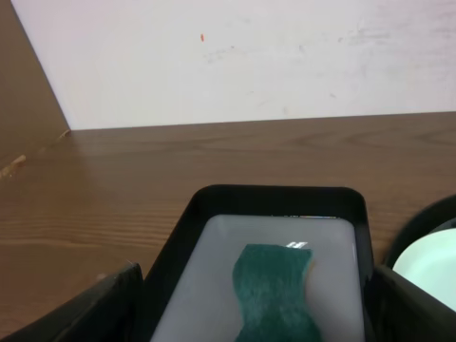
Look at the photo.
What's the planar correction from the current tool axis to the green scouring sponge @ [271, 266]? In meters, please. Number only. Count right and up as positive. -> (0.014, -0.117)
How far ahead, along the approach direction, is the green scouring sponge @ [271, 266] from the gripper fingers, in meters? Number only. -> 0.131
